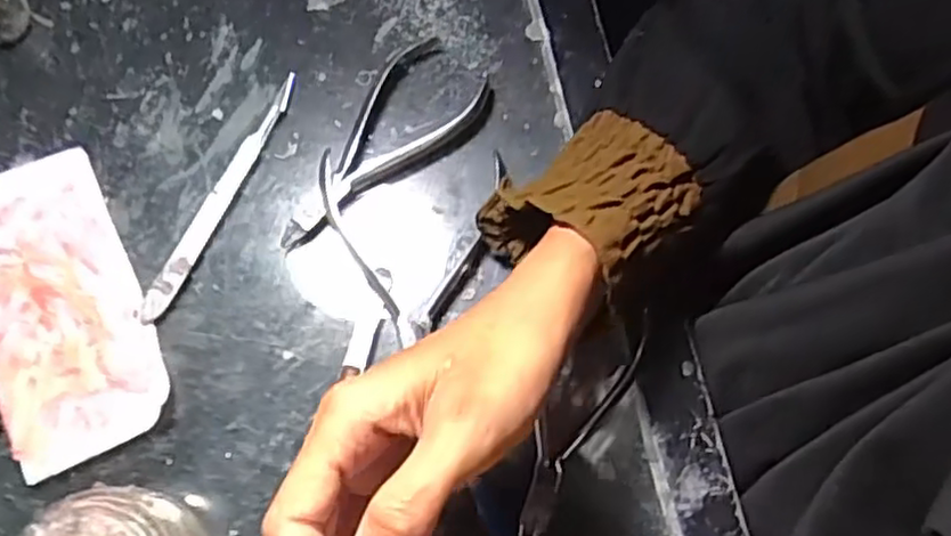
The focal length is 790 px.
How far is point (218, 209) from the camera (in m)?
0.383
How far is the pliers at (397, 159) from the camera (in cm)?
38.6
